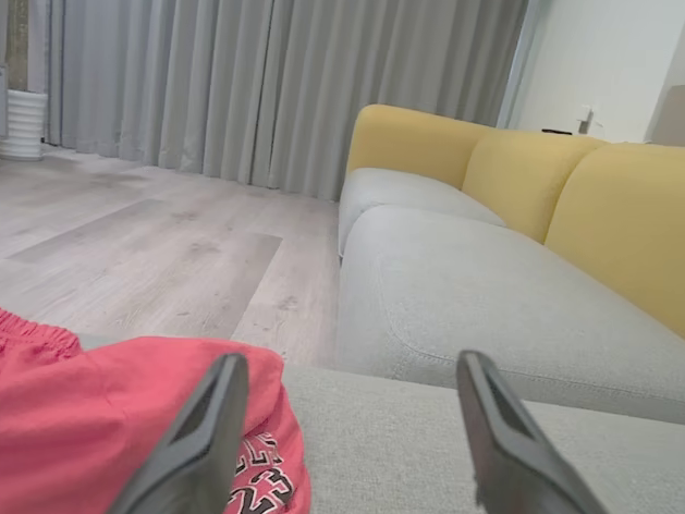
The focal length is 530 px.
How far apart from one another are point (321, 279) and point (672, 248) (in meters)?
1.169

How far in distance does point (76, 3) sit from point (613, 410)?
3900 millimetres

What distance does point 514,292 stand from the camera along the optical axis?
861 mm

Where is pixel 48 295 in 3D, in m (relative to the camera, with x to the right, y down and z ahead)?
(-0.761, 0.101, 1.375)

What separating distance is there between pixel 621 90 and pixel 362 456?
2161mm

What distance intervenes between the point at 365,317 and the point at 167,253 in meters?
1.277

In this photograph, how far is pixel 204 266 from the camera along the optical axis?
1850 mm

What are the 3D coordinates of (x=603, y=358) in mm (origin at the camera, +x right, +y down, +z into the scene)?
(348, 135, 690)

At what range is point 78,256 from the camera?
1716 mm

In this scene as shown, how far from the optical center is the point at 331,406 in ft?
1.280

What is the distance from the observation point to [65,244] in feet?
5.891

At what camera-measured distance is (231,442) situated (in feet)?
0.279

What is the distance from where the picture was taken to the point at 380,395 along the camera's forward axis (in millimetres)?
432

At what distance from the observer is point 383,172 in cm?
267.9

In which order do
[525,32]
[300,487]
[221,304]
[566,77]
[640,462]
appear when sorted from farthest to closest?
[525,32] > [566,77] > [221,304] > [640,462] > [300,487]

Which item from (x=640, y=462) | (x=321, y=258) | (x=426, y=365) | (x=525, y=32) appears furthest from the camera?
(x=525, y=32)

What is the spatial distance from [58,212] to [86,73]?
5.995ft

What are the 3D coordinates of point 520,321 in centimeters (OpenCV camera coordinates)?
(25.2, 9.2, 74.6)

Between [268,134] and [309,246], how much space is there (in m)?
1.524

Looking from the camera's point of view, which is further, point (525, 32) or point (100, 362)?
point (525, 32)

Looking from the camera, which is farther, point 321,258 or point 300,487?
point 321,258

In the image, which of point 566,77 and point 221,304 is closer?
point 221,304

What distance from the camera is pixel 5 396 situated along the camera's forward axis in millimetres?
188
